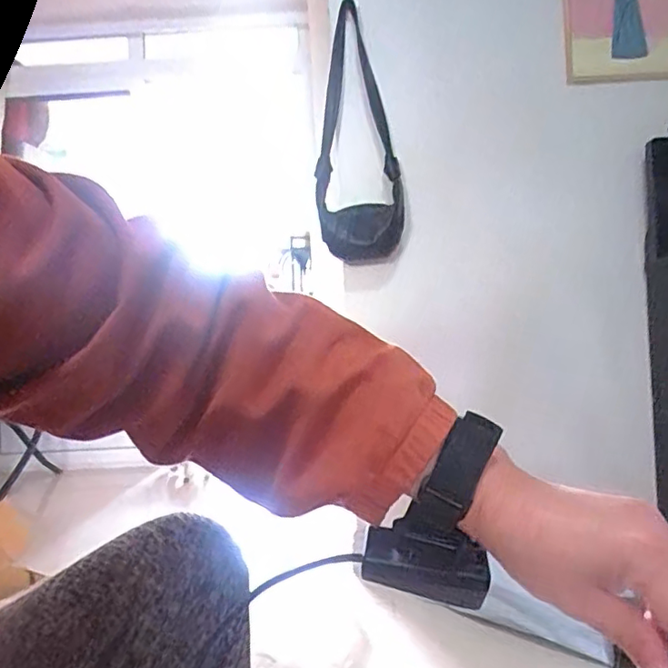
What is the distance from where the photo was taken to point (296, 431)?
30.0cm

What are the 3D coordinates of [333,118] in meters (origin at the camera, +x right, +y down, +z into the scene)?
(-0.002, -0.496, 1.319)

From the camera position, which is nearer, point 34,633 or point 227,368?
point 227,368

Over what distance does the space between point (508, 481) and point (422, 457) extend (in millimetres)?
48

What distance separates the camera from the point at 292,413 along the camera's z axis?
0.976 feet

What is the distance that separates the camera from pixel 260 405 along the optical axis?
0.989 feet

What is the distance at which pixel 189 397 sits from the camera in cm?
30.0

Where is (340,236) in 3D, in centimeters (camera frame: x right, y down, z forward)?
(1.5, -22.5, 132.6)

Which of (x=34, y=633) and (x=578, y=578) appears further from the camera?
(x=34, y=633)

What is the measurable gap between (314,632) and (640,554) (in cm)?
116.1

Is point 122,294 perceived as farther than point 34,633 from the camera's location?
No

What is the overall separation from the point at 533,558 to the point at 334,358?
0.142 meters

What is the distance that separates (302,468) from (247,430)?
0.036 meters

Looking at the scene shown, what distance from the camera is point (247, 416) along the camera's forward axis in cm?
30.5

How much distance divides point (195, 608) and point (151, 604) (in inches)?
1.28

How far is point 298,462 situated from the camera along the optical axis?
0.307 metres

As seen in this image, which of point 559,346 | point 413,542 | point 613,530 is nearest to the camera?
point 613,530

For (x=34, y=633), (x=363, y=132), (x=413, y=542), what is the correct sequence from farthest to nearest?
(x=363, y=132)
(x=34, y=633)
(x=413, y=542)

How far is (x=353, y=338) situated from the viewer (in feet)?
1.075

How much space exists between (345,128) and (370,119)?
0.060 m

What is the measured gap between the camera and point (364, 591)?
1.271 metres

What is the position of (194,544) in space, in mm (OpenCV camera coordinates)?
(-107, 163, 444)

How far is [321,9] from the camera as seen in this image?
84.01 inches
